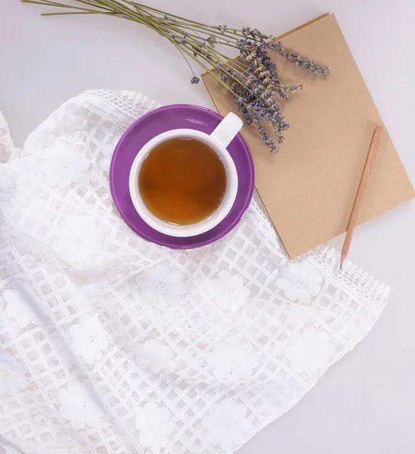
Estimate how far from the lens the wooden pencil at (x=361, y=191) is. Use millimetres. Leave out the unit.
701
How far does the notebook cover at (x=320, y=144) sit from the surface at (x=71, y=286), in millimetres? Leave out the unit.
305
Less than 1300 mm from the camera: is that where the purple saucer at (x=150, y=132) is? (yes/no)
yes
Assess if the cup handle at (x=227, y=129) is at a larger distance from the camera than the surface at (x=399, y=275). (yes/no)
no
How distant is the purple saucer at (x=150, y=132) from the wooden pencil at (x=361, y=191), in millimetres? Leave out the unit.
233
